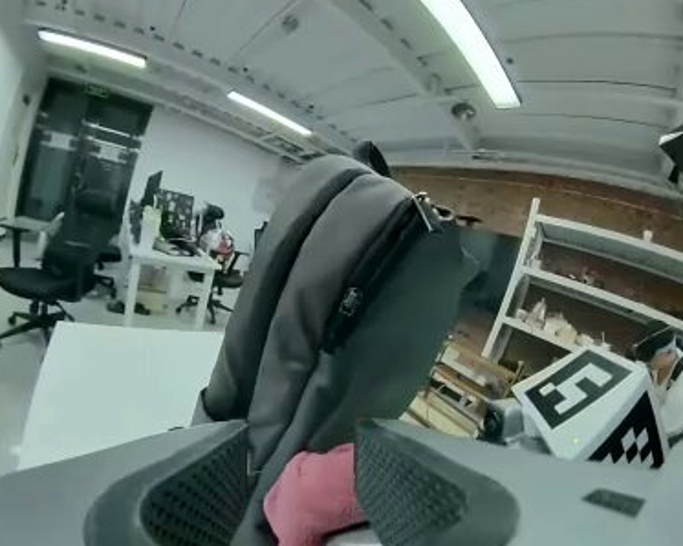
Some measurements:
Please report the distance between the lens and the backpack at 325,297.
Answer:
approximately 15.9 centimetres
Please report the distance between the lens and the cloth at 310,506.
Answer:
approximately 11.5 centimetres
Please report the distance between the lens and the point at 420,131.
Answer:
approximately 348.7 centimetres
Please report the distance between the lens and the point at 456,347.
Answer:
approximately 220.1 centimetres
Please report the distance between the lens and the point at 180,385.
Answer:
approximately 47.0 centimetres
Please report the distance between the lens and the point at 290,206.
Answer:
approximately 19.1 centimetres
